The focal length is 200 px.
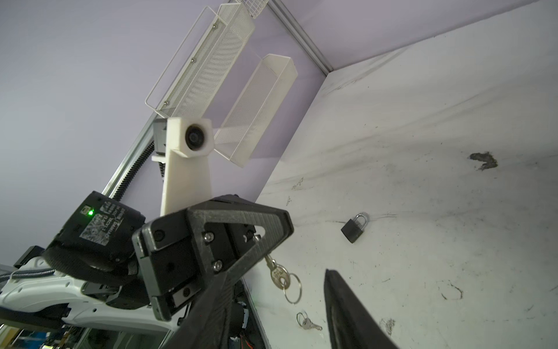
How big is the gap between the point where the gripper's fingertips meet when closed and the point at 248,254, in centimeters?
4.5

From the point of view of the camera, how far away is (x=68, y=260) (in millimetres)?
165

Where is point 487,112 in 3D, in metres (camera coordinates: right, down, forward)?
(0.314, -0.078, 0.290)

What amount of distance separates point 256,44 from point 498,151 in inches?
25.51

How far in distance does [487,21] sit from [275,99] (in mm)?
447

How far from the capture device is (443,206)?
0.910 feet

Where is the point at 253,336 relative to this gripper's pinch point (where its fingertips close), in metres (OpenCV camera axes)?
(-0.046, 0.284, 0.325)

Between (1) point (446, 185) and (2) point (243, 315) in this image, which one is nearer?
(1) point (446, 185)

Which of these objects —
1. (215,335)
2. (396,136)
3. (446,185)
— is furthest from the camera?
(396,136)

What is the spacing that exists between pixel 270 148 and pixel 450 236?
22.57 inches

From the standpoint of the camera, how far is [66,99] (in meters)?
0.481

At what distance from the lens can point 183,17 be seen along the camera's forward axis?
1.798 ft

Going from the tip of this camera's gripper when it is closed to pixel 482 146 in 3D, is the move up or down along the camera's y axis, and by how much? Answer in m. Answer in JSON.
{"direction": "up", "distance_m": 0.080}

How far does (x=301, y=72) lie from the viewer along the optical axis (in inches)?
29.29

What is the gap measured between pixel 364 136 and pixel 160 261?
44.8 cm

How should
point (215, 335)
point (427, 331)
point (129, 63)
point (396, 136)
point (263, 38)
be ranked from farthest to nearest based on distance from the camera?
point (263, 38)
point (129, 63)
point (396, 136)
point (427, 331)
point (215, 335)

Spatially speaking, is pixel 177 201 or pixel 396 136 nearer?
pixel 177 201

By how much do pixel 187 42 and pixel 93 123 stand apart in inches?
12.69

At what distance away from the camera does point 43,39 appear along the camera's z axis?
1.467 ft

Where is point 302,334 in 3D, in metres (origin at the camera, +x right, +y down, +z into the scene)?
(0.047, 0.270, 0.343)

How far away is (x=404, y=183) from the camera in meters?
0.333

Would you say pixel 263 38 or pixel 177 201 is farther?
pixel 263 38

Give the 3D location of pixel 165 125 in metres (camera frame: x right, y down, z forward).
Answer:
(-0.093, -0.034, 0.165)

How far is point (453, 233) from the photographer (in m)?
0.255

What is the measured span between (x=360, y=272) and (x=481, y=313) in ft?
0.455

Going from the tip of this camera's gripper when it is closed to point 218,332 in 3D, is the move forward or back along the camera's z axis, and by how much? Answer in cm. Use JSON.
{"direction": "back", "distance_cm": 1.8}

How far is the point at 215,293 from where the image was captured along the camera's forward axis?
0.252ft
